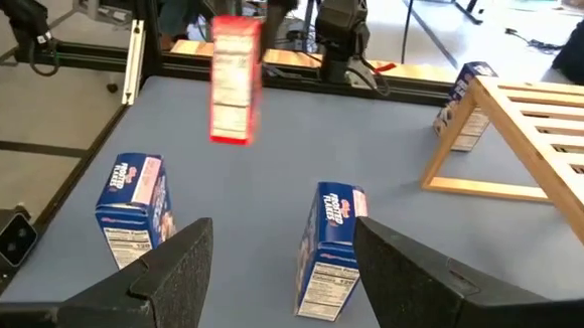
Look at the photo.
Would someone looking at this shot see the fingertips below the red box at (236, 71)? yes
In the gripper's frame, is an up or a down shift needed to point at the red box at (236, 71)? up
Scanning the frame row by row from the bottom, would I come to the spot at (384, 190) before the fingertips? no
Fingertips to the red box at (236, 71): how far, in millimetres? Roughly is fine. 237
